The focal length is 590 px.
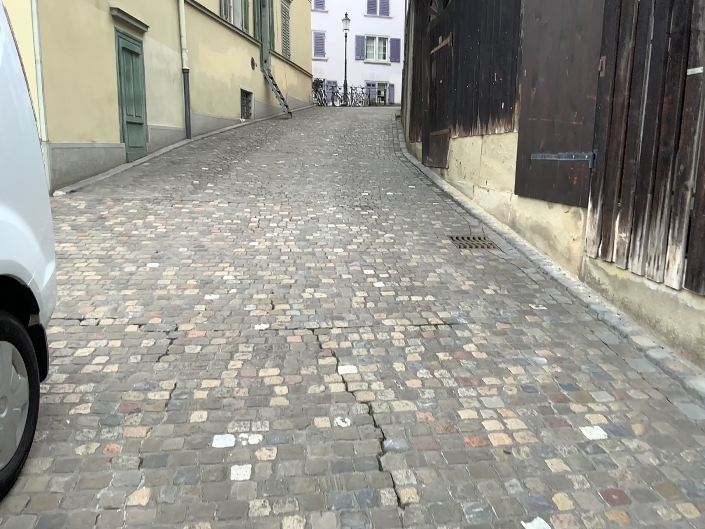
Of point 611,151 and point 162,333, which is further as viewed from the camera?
point 611,151

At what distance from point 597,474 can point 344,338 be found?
156cm

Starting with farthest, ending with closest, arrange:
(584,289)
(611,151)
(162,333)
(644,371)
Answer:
(584,289) → (611,151) → (162,333) → (644,371)

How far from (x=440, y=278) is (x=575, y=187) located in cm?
122

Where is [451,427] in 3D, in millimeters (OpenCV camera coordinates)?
(454, 702, 2533)

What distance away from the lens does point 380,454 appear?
2.34 meters

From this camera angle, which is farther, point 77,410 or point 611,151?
point 611,151

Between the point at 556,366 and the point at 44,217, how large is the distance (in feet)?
8.47

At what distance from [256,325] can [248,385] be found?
0.76 m

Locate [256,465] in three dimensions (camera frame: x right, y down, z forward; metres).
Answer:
(-0.35, 0.77, 2.24)

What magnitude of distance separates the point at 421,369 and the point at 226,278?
1.91 m

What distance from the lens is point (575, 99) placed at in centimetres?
439

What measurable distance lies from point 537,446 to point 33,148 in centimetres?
242

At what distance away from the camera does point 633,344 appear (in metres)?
3.41

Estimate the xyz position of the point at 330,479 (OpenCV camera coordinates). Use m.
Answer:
(-0.06, 0.80, 2.18)

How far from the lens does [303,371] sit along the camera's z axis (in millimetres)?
3002

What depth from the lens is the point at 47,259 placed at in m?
2.47

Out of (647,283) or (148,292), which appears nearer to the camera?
(647,283)

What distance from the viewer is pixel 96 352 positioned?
3.10 meters

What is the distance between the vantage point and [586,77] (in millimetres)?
4238

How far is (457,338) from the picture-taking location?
11.3 feet

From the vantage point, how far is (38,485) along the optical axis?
83.3 inches

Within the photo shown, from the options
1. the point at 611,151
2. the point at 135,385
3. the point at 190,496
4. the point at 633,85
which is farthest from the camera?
the point at 611,151
